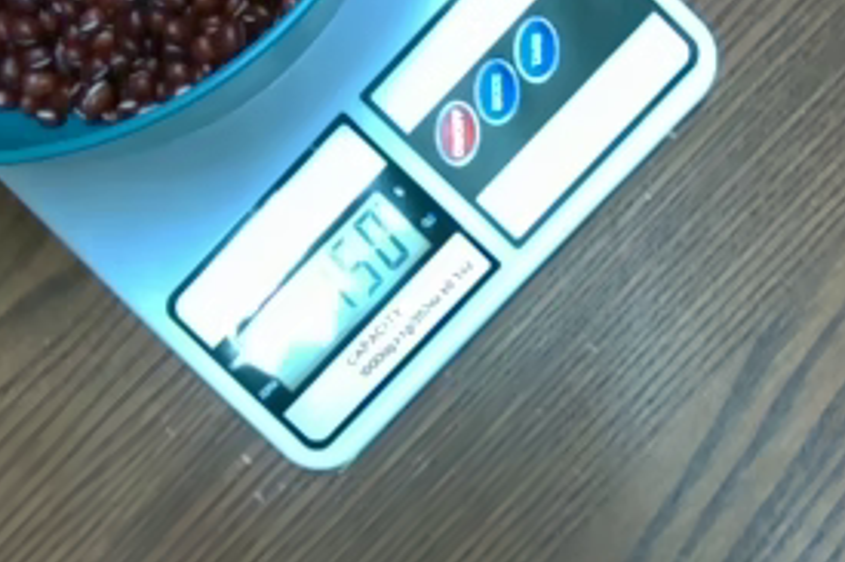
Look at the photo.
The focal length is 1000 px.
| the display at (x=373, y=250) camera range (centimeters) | 25 |
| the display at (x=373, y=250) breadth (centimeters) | 2 |
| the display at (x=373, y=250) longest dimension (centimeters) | 5 |
